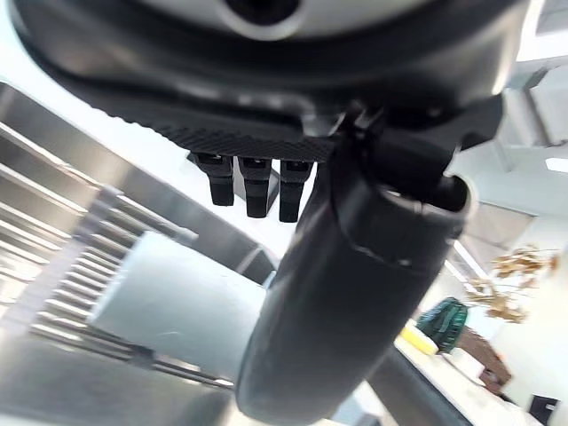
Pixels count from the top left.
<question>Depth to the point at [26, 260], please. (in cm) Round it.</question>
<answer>Somewhere near 23 centimetres.</answer>
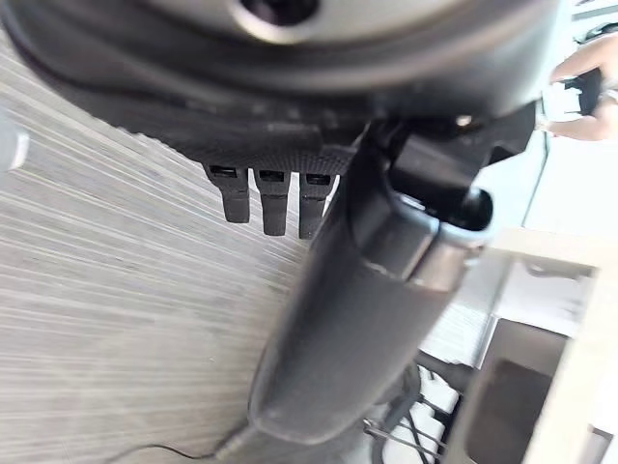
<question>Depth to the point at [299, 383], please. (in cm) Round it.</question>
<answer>Somewhere near 7 centimetres.</answer>
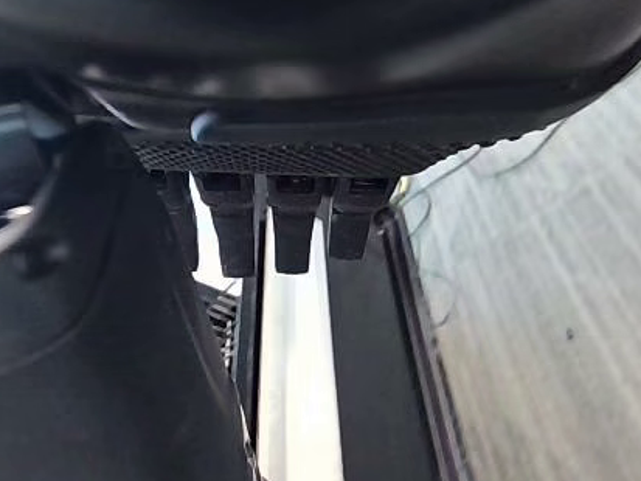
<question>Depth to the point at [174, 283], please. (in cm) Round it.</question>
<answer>Somewhere near 6 centimetres.</answer>
